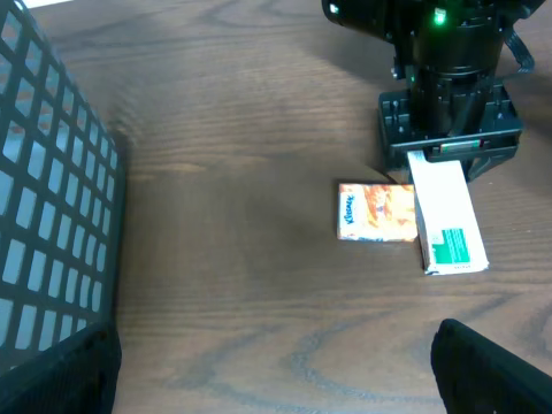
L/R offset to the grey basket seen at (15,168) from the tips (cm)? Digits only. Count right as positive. -16.6
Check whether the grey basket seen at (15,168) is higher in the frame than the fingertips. yes
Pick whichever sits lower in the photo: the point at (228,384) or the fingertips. the point at (228,384)
